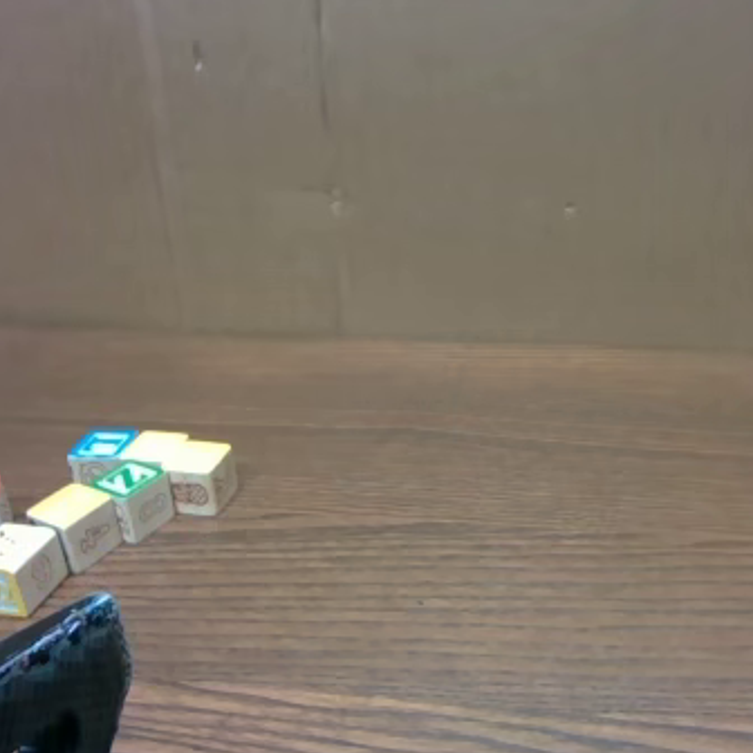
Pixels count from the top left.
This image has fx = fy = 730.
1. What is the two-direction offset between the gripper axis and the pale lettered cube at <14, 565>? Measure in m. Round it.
Move the gripper 0.21 m left and 0.15 m down.
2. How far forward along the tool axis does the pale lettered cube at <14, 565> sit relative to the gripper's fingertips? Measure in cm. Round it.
It's 19 cm.
